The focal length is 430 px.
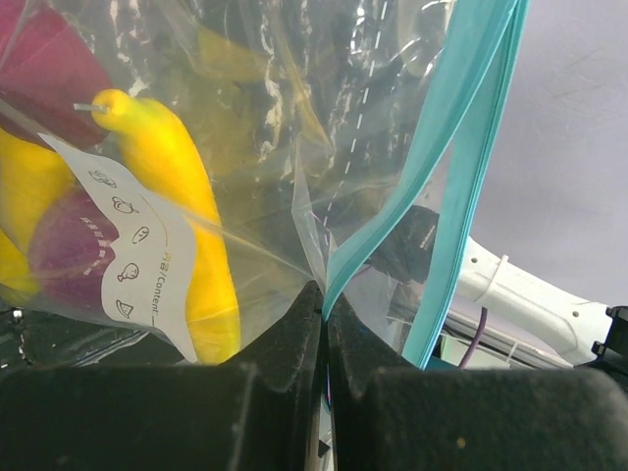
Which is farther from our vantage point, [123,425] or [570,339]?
[570,339]

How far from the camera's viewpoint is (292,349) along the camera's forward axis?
0.284ft

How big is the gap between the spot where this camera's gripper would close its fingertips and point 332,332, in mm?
53

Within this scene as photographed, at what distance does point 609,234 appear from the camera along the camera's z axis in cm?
64.3

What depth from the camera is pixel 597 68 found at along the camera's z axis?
59.2cm

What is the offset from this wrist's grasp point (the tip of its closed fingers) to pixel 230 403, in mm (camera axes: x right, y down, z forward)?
(-10, -5, -114)

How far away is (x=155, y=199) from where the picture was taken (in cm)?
21.7

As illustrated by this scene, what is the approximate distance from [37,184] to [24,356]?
0.472 ft

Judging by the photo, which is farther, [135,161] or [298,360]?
[135,161]

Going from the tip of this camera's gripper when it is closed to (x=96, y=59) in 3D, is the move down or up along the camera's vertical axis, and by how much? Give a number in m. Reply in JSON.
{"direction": "up", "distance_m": 0.127}

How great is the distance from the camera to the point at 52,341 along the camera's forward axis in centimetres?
31.2

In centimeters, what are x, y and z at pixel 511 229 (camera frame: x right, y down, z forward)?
(34.9, -1.1, 73.3)

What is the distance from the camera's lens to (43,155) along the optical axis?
0.225 meters

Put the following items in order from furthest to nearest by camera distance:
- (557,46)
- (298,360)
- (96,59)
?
(557,46), (96,59), (298,360)

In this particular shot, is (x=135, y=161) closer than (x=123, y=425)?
No

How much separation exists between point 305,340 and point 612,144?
2.292 feet

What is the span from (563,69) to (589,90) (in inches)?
1.94

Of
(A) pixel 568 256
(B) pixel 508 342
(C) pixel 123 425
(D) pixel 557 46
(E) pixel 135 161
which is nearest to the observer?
(C) pixel 123 425

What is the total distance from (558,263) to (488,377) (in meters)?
0.782

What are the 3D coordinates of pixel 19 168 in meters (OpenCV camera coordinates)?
(-0.155, -0.035, 0.227)

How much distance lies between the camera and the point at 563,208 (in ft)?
2.207

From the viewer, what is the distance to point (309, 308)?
0.116m

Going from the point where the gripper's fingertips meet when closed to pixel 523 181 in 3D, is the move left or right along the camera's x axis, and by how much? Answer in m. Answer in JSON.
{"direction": "right", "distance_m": 0.349}

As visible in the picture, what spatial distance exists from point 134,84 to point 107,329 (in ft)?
0.625

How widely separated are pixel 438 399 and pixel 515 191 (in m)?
0.763

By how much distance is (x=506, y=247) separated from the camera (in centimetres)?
74.8

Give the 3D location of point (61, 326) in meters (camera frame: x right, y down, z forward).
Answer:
(-0.184, 0.066, 0.314)
